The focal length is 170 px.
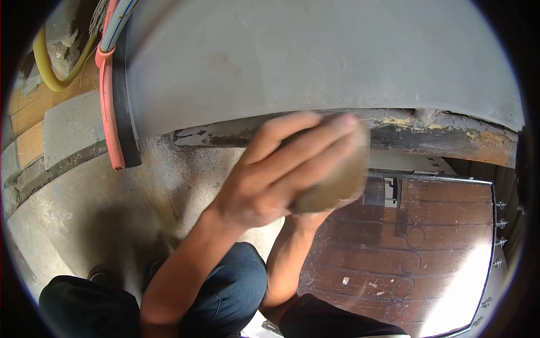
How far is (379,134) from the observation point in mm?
115

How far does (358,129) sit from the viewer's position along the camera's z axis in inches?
4.72

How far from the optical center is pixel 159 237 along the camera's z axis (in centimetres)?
44.2

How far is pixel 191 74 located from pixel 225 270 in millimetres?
261

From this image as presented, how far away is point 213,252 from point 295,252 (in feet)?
0.37

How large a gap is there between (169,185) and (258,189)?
232 mm

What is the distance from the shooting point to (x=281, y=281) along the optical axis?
9.35 inches

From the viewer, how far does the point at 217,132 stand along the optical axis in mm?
208

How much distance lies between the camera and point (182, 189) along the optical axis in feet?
1.01

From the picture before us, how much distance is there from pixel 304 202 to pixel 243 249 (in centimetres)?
18.5

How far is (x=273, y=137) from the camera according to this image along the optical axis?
122 mm

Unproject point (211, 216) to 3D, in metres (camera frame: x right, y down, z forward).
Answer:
(-0.061, 0.052, 0.183)

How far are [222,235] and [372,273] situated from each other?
0.68 meters

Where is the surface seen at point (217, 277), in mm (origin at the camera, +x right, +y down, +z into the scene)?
(-76, 168, 226)

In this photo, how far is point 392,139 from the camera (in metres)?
0.11

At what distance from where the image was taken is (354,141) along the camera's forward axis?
4.72 inches

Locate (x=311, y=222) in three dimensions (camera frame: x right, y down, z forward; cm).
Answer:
(5.2, 6.0, 18.6)
